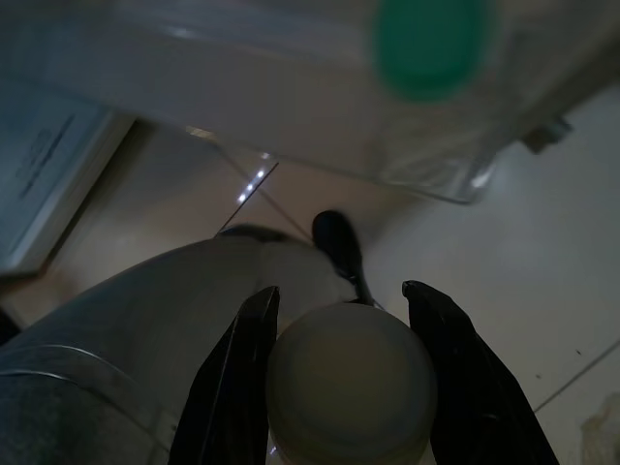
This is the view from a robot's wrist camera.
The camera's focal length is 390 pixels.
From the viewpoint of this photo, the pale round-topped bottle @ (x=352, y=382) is 3.0 inches away.
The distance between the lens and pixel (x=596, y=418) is 21.3 inches.
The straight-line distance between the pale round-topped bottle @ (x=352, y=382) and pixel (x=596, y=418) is 25.5 inches.
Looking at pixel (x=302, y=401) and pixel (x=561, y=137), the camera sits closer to pixel (x=302, y=401).
